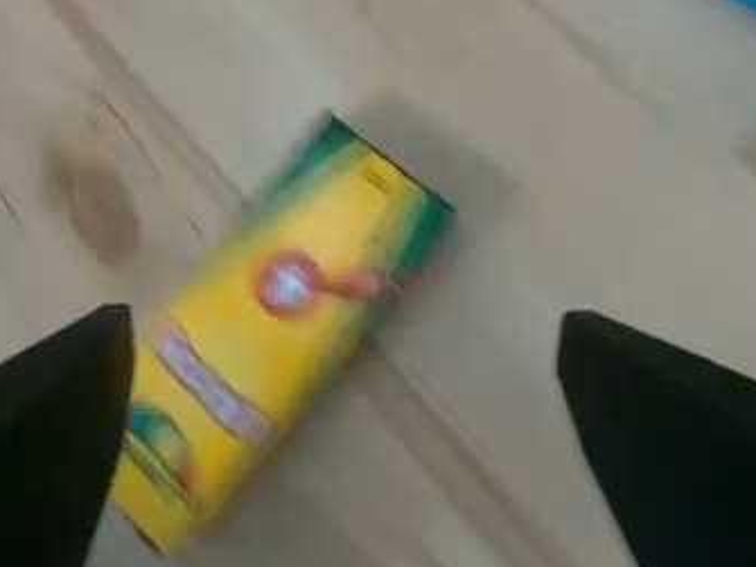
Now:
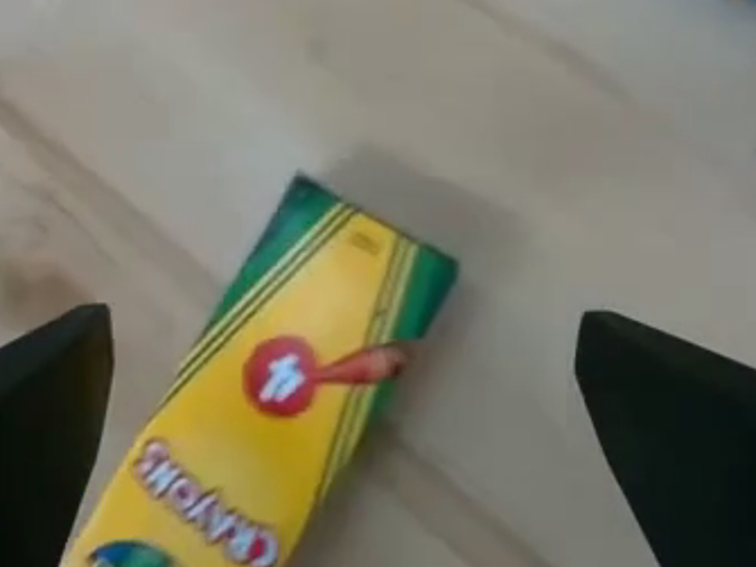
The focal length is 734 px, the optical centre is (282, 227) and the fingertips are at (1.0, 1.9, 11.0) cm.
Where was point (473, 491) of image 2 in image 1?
[435, 405]
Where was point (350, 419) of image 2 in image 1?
[341, 329]
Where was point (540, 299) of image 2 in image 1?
[521, 252]
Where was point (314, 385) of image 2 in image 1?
[313, 294]
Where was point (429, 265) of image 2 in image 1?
[428, 207]
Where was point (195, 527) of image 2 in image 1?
[198, 400]
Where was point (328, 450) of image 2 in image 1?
[319, 353]
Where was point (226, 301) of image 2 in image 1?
[248, 215]
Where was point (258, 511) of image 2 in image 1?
[253, 394]
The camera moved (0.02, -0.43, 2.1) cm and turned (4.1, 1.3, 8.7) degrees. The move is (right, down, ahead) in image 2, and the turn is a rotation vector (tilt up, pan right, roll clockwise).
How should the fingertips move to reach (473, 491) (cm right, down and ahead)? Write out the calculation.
In image 1: (435, 405)
Lens distortion: small
With the camera's turn undone = (435, 405) rotated by (-4.1, -1.3, -8.7) degrees = (450, 436)
Parallax in y = 436 − 491 = -55 px
Pixels from centre = 436 − 227 = 209 px
Depth = (focal length × move down − pixels from centre × move ahead) / parallax = (734 × (-0.43) − 209 × 2.1) / (-55) = (-315.62 − 438.9) / (-55) = -754.52 / (-55) = 13.7 cm
Right of the camera = (x − centre x) × depth / focal length = (473 − 282) × 13.7 / 734 = 3.6 cm
Down from the camera = (y − centre y) × depth / focal length = (491 − 227) × 13.7 / 734 = 4.9 cm
Offset = (right, down, depth) − fingertips = (3.6, 4.9, 13.7) − (1.0, 1.9, 11.0) = (2.6, 3.0, 2.7) cm
Is that point where the fingertips would close? no
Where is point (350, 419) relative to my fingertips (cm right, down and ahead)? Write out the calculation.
In image 1: (341, 329)
Lens distortion: small
With the camera's turn undone = (341, 329) rotated by (-4.1, -1.3, -8.7) degrees = (344, 374)
Parallax in y = 374 − 419 = -45 px
Pixels from centre = 374 − 227 = 147 px
Depth = (focal length × move down − pixels from centre × move ahead) / parallax = (734 × (-0.43) − 147 × 2.1) / (-45) = (-315.62 − 308.7) / (-45) = -624.32 / (-45) = 13.9 cm
Right of the camera = (x − centre x) × depth / focal length = (350 − 282) × 13.9 / 734 = 1.3 cm
Down from the camera = (y − centre y) × depth / focal length = (419 − 227) × 13.9 / 734 = 3.6 cm
Offset = (right, down, depth) − fingertips = (1.3, 3.6, 13.9) − (1.0, 1.9, 11.0) = (0.3, 1.7, 2.9) cm
Is that point where the fingertips would close? no
